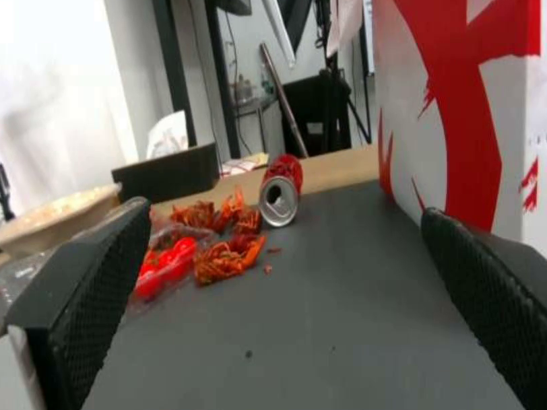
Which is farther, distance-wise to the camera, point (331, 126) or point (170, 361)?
point (331, 126)

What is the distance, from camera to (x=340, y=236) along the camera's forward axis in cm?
39.7

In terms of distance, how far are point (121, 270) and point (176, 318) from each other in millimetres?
247

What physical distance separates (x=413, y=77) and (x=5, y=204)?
0.910 metres

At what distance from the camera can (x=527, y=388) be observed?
0.265 ft

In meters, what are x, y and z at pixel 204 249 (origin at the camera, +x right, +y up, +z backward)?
(-0.082, -0.039, -0.381)

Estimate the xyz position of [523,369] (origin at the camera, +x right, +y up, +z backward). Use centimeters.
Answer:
(6.1, -3.0, -8.2)

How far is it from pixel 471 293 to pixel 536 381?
0.077ft

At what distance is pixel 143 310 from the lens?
1.153 feet

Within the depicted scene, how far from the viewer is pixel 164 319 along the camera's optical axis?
33.0 cm

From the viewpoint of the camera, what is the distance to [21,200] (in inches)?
36.25

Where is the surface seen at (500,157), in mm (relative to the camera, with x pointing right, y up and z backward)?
(137, 22, -201)

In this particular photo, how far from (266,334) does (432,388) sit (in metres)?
0.126

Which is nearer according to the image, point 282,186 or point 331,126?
point 282,186

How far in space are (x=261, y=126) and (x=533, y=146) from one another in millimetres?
1778

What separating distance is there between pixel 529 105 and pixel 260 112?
1786 mm

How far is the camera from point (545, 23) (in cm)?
17.3

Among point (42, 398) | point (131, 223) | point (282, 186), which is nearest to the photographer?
point (42, 398)

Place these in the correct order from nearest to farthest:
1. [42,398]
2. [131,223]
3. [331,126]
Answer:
[42,398]
[131,223]
[331,126]

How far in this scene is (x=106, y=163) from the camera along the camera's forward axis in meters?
0.820

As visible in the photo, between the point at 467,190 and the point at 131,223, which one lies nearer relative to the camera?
the point at 131,223

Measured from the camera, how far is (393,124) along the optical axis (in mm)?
347

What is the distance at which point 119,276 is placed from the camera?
0.314ft
